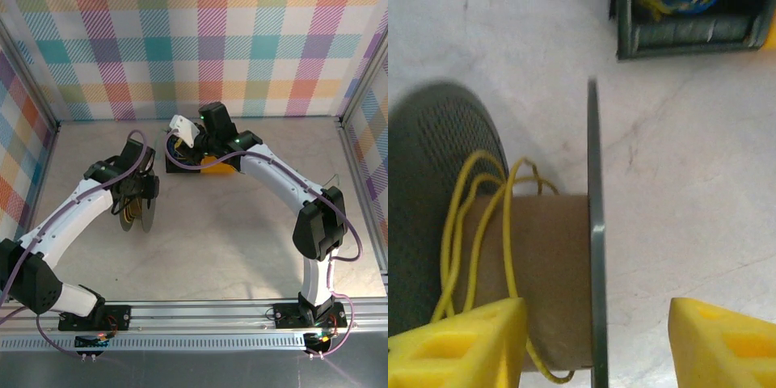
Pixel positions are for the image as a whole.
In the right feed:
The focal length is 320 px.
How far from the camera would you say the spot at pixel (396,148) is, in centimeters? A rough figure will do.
11 cm
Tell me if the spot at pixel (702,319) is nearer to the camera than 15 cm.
Yes
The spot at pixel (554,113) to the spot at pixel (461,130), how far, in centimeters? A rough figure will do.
14 cm
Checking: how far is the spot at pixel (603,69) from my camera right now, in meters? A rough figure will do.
0.28 m
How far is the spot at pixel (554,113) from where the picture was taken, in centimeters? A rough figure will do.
28 cm
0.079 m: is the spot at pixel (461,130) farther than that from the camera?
Yes
